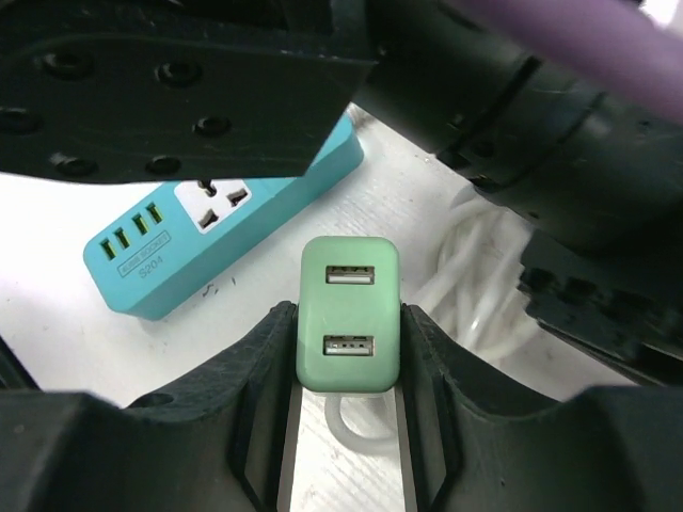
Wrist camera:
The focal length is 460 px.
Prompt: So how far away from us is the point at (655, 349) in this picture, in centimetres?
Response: 11.1 cm

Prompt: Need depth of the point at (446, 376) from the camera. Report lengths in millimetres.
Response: 85 mm

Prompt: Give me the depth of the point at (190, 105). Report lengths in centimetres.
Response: 7.1 cm

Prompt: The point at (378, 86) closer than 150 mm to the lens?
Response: yes

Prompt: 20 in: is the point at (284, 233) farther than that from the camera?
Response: no

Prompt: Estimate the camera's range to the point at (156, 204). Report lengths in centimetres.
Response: 25.1 cm

